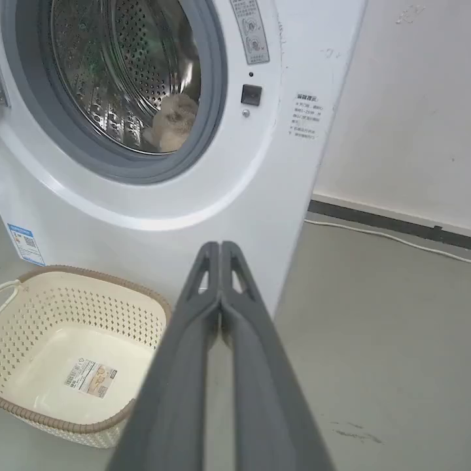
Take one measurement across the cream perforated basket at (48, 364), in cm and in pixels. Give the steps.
True size ≈ 25.3 cm
Opposite edges: (25, 420), (87, 270)
Size in the image = √((87 - 25)² + (420 - 270)²) = 162 px
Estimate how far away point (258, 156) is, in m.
0.41
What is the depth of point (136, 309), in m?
0.58
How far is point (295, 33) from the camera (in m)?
0.31
